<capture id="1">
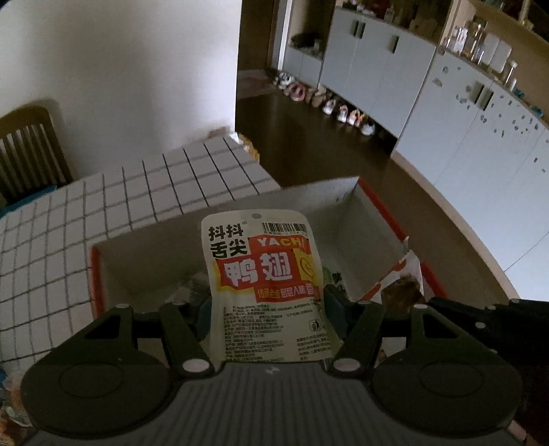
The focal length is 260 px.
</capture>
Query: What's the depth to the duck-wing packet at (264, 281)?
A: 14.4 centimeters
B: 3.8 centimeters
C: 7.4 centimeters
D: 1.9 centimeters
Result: A
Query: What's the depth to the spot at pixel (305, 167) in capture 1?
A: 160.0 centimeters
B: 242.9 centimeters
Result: A
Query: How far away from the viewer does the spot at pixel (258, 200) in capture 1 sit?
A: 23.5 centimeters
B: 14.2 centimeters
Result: A
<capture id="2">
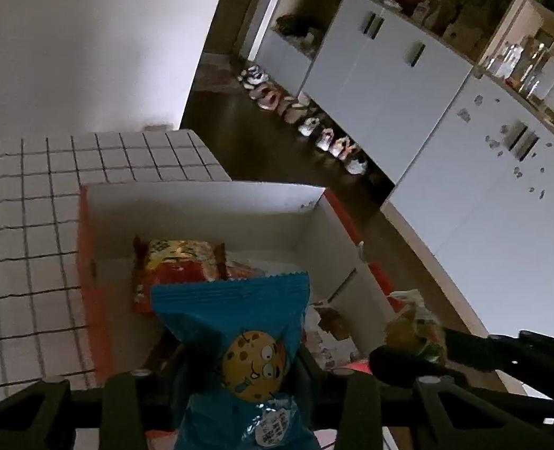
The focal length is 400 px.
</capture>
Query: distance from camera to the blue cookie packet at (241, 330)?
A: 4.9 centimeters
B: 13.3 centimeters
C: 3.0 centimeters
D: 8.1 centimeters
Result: B
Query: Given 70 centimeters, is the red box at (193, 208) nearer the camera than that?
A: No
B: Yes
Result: B
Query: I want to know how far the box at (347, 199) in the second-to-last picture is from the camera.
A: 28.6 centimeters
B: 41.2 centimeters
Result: A
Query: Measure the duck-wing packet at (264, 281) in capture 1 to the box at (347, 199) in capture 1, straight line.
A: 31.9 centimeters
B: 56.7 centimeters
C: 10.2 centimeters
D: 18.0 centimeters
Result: D
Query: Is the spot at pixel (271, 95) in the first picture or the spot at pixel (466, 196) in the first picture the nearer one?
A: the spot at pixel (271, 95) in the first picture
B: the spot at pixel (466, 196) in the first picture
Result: B
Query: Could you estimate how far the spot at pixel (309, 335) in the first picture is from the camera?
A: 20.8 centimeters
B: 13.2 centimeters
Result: B
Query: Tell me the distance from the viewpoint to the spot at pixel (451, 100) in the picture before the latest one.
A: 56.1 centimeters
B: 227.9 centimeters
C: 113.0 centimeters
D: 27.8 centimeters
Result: C
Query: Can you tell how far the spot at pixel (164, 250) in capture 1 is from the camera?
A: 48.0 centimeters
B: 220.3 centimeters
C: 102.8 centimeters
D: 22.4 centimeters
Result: D
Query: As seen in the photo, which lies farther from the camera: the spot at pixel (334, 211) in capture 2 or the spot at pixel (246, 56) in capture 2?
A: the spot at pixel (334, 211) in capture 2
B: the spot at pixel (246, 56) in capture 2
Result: B
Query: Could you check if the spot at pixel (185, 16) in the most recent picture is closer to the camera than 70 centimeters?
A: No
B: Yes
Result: A
